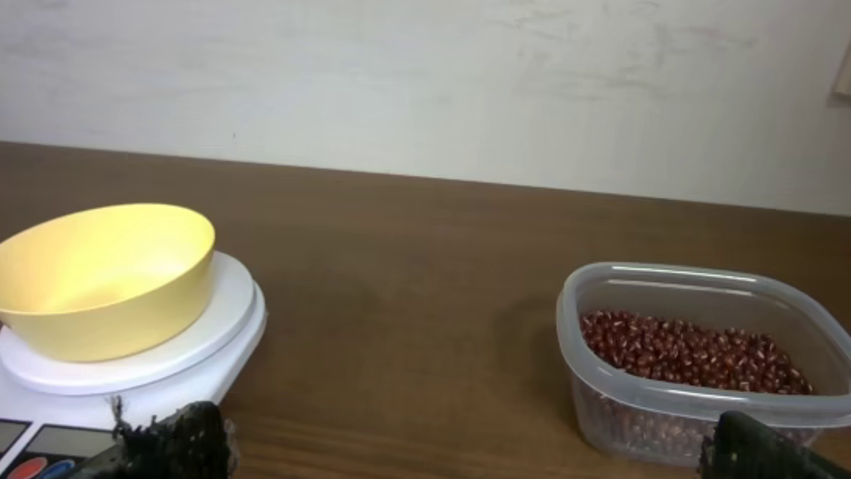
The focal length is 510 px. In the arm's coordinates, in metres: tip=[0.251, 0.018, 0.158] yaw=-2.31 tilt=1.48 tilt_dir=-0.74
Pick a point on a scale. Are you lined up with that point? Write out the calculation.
Scale: at (45, 414)
Going straight down, the gripper lands: below the image
Error right in the image ≈ -0.223 m
Error up in the image ≈ 0.120 m
Image right, in the arm's axes = (cos(yaw), sin(yaw)) = (cos(-2.31), sin(-2.31)) = (-0.674, -0.739)
Image up, in the arm's axes = (-sin(yaw), cos(yaw)) = (0.739, -0.674)
Move = error right · image right + error up · image up = -0.223 · (-0.674, -0.739) + 0.120 · (0.739, -0.674) = (0.239, 0.084) m
New position = tip + move = (0.251, 0.018) + (0.239, 0.084) = (0.490, 0.102) m
Distance to move = √(0.239² + 0.084²) = 0.253 m
Lined up (within 0.02 m)? 0.253 ≥ 0.02, so no
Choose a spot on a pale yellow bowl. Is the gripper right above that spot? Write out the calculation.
Pale yellow bowl: at (94, 281)
Going straight down, the gripper lands: below the image
Error right in the image ≈ -0.249 m
Error up in the image ≈ 0.209 m
Image right, in the arm's axes = (cos(yaw), sin(yaw)) = (cos(-2.31), sin(-2.31)) = (-0.674, -0.739)
Image up, in the arm's axes = (-sin(yaw), cos(yaw)) = (0.739, -0.674)
Move = error right · image right + error up · image up = -0.249 · (-0.674, -0.739) + 0.209 · (0.739, -0.674) = (0.322, 0.043) m
New position = tip + move = (0.251, 0.018) + (0.322, 0.043) = (0.573, 0.061) m
Distance to move = √(0.322² + 0.043²) = 0.325 m
Lined up (within 0.02 m)? 0.325 ≥ 0.02, so no
